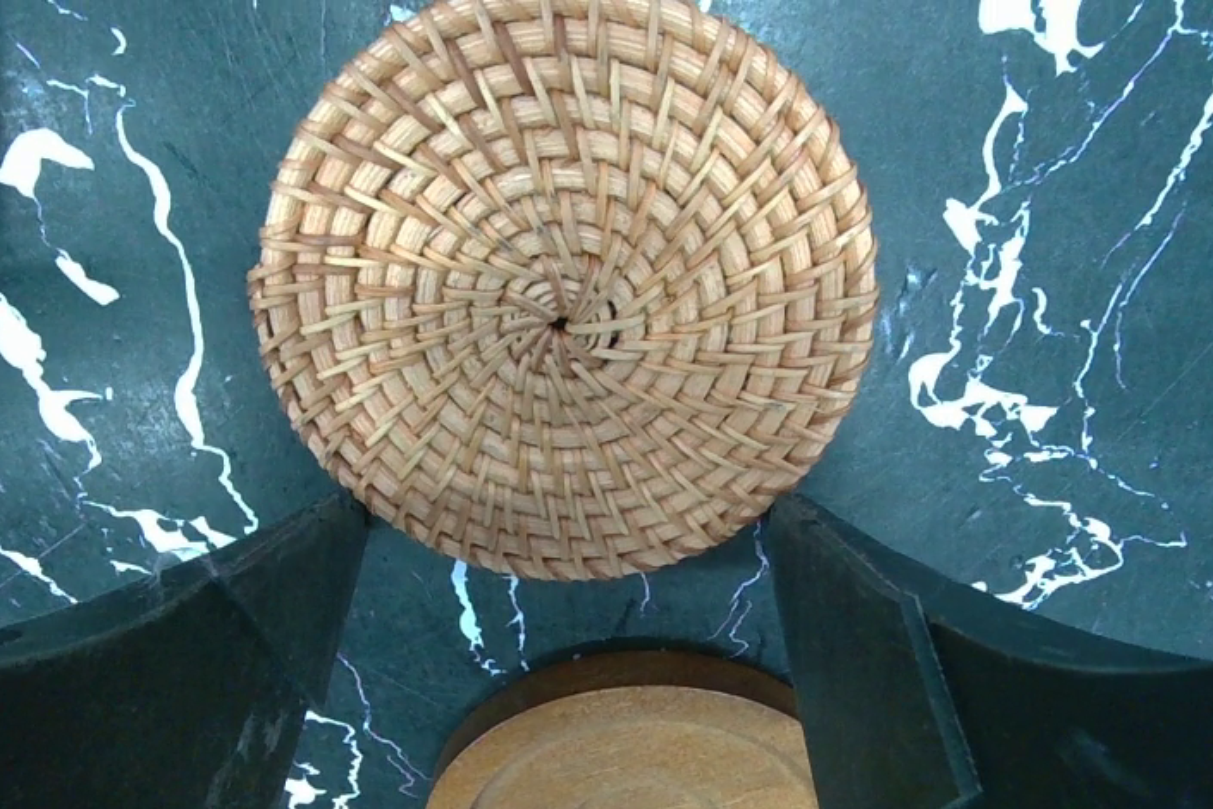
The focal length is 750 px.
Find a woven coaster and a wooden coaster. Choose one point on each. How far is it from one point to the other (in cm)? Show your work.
Woven coaster: at (565, 288), depth ≈ 12.5 cm
Wooden coaster: at (677, 749), depth ≈ 17.2 cm
Difference across the image ≈ 10.1 cm
Depth difference = 17.2 − 12.5 = 4.7 cm
Distance = √(difference across the image² + depth difference²) = √(10.1² + 4.7²) = 11.1 cm
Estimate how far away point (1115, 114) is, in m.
0.121
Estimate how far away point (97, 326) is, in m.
0.135
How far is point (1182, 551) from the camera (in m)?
0.159
